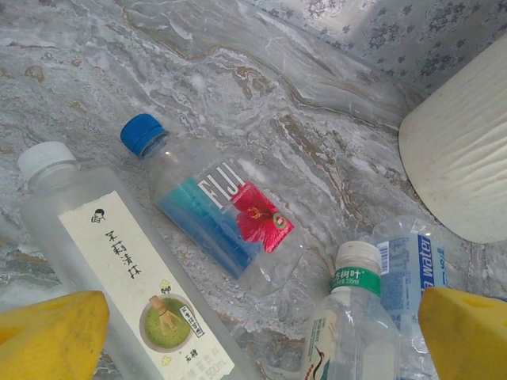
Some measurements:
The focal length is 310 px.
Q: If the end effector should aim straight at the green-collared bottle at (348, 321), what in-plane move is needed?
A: I'd say 6.6 cm to the right and 11.6 cm down.
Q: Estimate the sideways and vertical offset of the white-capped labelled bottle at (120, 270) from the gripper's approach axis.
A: In gripper coordinates, pointing the fingers straight at the white-capped labelled bottle at (120, 270) calls for a shift of 7.7 cm to the left and 4.0 cm down.
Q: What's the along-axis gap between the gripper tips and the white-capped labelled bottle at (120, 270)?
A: Roughly 6.3 cm ahead of the tips.
